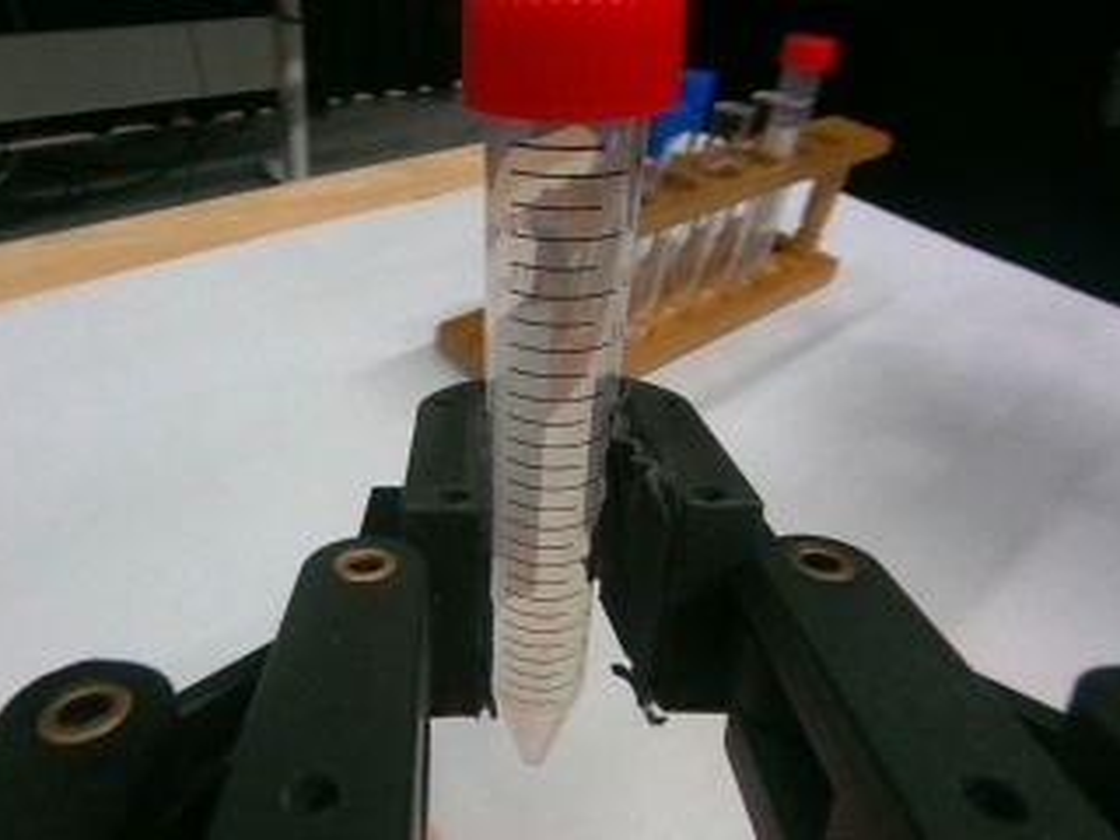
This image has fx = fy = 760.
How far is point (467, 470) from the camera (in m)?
0.08
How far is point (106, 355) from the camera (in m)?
0.32
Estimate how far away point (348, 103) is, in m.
2.34
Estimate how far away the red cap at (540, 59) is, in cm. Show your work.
Actual span ≈ 2.0 cm
Endpoints: (463, 59), (680, 59)
Apparent span = 680 - 463 = 217 px
Distance from the camera = focal length * actual span / apparent span = 760 * 2.0 / 217 = 7.0 cm
